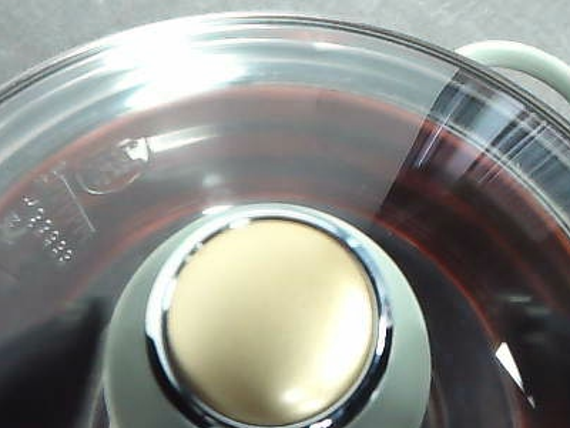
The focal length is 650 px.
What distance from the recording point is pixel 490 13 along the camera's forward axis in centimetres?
40.6

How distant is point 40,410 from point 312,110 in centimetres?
14.6

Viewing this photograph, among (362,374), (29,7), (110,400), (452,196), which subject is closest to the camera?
(362,374)

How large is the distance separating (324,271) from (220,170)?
0.369 ft

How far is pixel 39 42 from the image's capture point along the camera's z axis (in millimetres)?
385

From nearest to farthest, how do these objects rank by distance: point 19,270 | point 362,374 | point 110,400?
point 362,374
point 110,400
point 19,270

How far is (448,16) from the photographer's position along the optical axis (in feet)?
1.326

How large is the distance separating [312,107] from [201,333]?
0.122 metres

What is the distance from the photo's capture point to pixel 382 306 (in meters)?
0.125

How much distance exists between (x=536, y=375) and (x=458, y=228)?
0.123 meters

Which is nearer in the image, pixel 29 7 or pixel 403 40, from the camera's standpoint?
pixel 403 40

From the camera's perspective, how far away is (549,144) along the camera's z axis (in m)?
0.213

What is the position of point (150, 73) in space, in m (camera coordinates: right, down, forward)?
(-0.044, -0.046, 0.213)

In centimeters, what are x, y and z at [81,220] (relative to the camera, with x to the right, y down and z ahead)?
(-6.7, 0.2, 21.5)

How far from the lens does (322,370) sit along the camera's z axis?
0.119 metres

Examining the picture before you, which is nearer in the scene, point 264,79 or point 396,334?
point 396,334

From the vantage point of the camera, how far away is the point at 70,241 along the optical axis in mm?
215

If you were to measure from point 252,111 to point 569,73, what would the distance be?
118 mm

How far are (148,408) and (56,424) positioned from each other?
0.092ft

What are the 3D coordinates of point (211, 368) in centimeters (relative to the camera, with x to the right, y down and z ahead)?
(-1.3, 2.8, 11.9)

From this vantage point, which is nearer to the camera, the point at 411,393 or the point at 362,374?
the point at 362,374

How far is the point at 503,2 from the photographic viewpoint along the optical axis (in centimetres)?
41.0

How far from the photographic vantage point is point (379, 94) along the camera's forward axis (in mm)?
222
